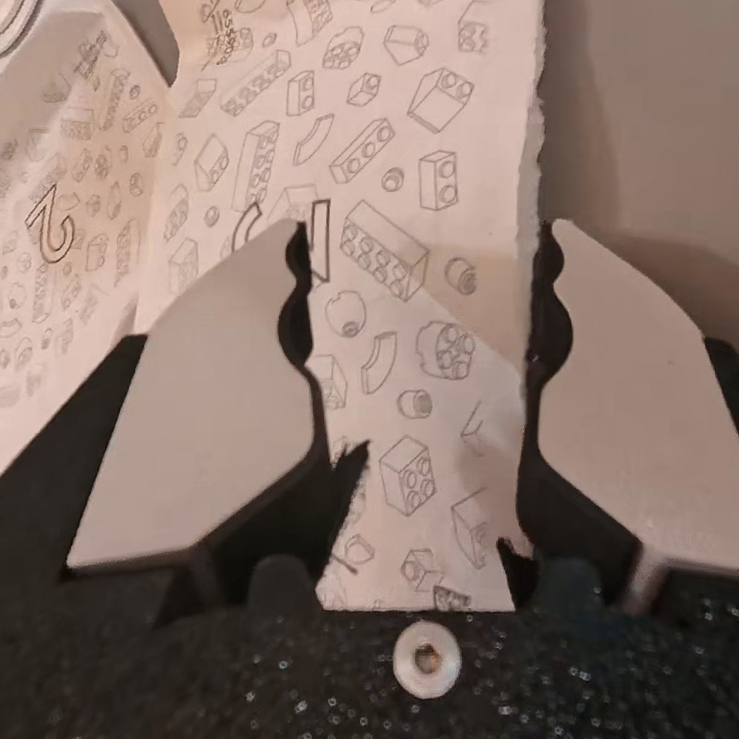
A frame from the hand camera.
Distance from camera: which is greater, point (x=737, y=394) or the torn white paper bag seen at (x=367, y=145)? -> torn white paper bag seen at (x=367, y=145)
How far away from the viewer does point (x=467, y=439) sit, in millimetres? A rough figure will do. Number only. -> 148
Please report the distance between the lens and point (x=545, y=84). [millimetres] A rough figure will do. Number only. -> 144
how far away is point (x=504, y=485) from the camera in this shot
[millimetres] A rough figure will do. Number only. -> 145
